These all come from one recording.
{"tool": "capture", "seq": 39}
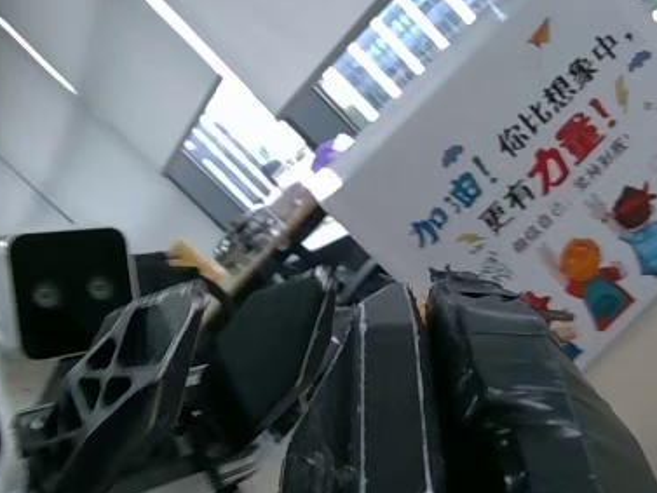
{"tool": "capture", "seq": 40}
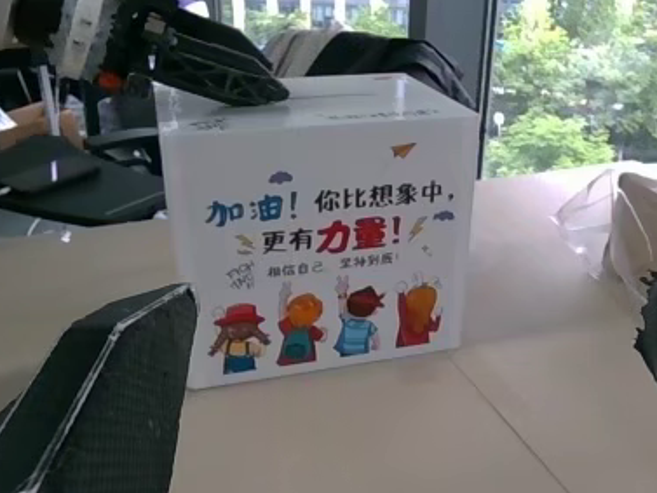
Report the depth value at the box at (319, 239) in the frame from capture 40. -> 353 mm
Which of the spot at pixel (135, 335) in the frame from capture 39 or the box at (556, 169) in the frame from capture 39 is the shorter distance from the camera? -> the spot at pixel (135, 335) in the frame from capture 39
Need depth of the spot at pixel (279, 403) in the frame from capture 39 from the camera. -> 165 mm
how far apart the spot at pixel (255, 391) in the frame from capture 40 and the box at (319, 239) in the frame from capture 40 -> 92 mm
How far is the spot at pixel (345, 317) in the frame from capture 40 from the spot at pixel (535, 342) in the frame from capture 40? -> 130 mm
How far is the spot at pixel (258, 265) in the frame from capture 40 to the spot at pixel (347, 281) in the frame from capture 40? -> 47 mm
